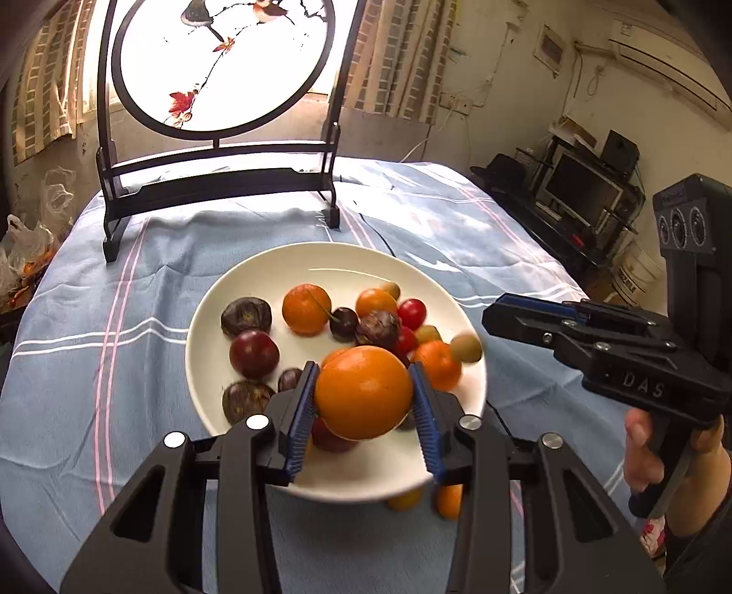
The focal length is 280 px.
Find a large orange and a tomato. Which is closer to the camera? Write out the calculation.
Large orange: at (364, 386), depth ≈ 9.7 cm
Tomato: at (412, 312), depth ≈ 26.4 cm
Depths: 9.7 < 26.4
Answer: large orange
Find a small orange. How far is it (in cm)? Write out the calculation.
Position in the image: (306, 306)
Edges: (301, 335), (311, 284)
Size in pixels = √((311 − 301)² + (335 − 284)²) = 52 px
Actual size ≈ 4.5 cm
Distance = focal length × actual size ÷ size in pixels = 280 × 4.5 ÷ 52 = 24.2 cm
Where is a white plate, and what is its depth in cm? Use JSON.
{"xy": [384, 467], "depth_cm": 17.8}
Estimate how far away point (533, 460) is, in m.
0.062
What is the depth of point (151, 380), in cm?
17.5
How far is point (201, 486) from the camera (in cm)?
6.2
